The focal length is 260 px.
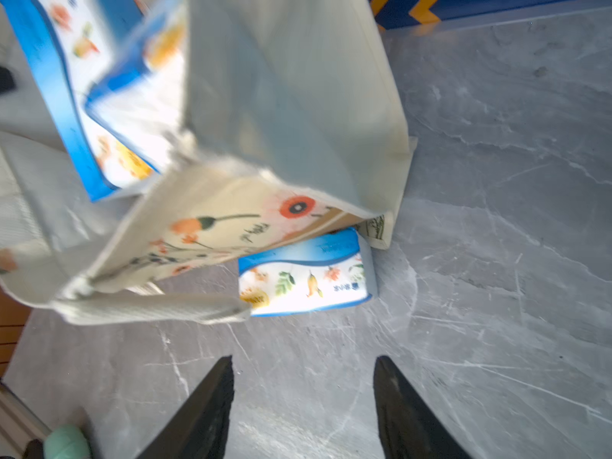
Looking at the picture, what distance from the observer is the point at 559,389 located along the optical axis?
0.767 ft

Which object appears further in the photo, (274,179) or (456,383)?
(456,383)

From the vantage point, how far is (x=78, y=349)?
18.45 inches

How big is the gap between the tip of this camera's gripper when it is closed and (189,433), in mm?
44

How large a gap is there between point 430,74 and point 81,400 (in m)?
0.730

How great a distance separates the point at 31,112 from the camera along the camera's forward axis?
0.758 feet

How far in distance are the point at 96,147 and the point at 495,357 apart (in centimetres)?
37.7

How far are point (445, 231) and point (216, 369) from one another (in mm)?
291

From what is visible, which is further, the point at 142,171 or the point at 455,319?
the point at 455,319

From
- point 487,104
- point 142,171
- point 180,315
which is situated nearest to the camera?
point 180,315

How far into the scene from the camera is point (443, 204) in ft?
1.013

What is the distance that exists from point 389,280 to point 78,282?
0.926ft

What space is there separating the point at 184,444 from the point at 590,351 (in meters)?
0.336

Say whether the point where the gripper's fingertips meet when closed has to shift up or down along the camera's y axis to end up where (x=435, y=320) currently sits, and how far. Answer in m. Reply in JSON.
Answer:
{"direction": "down", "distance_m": 0.042}

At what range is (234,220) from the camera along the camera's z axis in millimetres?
149

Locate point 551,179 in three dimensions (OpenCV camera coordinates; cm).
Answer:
(26.4, -5.0, 27.6)

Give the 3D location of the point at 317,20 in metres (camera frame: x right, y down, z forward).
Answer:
(0.007, -0.114, 0.148)

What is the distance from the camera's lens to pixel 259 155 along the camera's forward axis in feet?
0.351

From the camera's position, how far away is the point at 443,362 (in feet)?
0.882

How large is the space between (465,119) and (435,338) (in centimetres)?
25.1

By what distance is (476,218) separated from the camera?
29.2 centimetres

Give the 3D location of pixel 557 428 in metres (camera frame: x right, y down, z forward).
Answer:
(0.220, 0.162, 0.228)

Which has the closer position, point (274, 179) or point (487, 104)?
point (274, 179)

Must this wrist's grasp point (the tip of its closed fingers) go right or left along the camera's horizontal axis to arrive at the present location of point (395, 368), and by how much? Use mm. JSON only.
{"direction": "right", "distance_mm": 29}

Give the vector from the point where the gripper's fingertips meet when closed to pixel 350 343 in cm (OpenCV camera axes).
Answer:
(5.2, 7.6, 21.0)

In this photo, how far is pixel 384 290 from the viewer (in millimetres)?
308

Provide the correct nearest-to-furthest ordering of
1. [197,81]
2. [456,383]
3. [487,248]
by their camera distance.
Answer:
[197,81], [456,383], [487,248]
